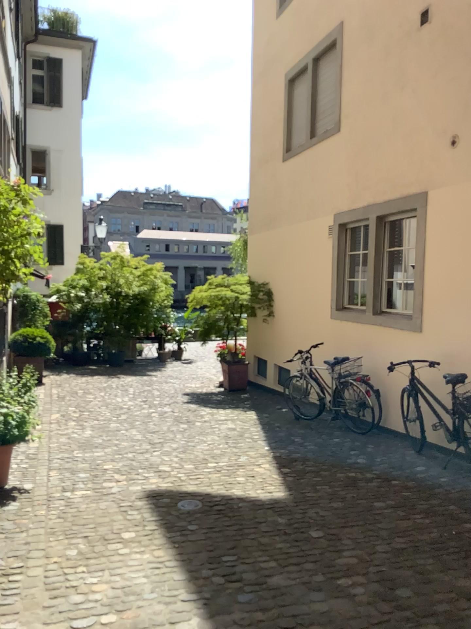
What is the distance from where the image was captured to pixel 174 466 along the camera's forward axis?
483 cm

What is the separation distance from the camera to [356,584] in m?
2.77

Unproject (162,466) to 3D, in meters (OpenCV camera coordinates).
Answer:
(-0.69, 1.43, 4.83)

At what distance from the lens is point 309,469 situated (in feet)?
16.0

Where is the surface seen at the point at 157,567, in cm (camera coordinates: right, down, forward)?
(-45, 143, 292)

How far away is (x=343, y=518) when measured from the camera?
3.70 metres

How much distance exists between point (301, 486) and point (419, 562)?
1436 millimetres

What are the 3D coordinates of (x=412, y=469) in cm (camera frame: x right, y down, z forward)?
(168, 150, 498)

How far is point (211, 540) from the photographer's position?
3275 millimetres

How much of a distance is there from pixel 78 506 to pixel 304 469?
206 cm

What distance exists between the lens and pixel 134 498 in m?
4.02

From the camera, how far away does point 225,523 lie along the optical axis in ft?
11.7

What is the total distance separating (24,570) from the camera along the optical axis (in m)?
2.89

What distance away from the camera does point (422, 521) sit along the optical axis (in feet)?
12.0
